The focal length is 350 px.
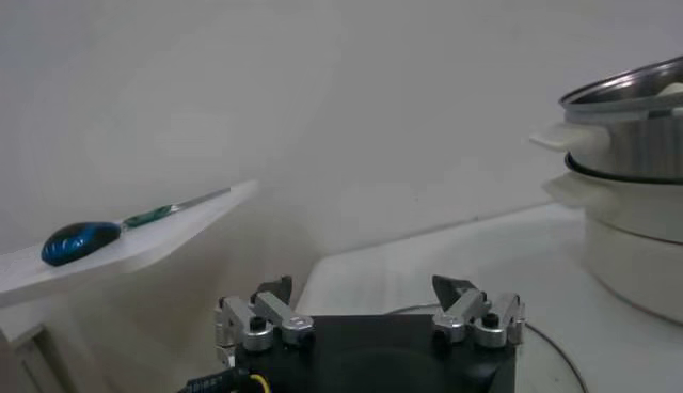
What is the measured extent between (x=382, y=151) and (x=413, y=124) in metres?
0.076

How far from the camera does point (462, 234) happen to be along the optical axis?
0.658 metres

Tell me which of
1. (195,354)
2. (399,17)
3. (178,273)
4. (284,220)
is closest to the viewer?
(399,17)

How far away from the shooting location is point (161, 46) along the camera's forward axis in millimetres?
652

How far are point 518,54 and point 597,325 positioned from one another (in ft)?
1.502

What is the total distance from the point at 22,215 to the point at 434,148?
3.033ft

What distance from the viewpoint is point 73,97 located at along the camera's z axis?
695mm

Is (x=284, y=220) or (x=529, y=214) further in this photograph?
(x=284, y=220)

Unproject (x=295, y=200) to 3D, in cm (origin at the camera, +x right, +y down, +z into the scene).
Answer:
(-10.3, 0.1, 72.4)

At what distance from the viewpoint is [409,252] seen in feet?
2.134

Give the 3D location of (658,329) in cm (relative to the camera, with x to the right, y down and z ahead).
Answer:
(29.8, 12.3, 32.9)

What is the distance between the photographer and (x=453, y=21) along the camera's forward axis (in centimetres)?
60.1

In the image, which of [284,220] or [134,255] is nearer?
[134,255]

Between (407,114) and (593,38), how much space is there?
0.334 metres

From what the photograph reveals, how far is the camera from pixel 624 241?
13.35 inches

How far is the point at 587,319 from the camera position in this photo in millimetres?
367

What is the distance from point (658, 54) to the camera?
0.586m
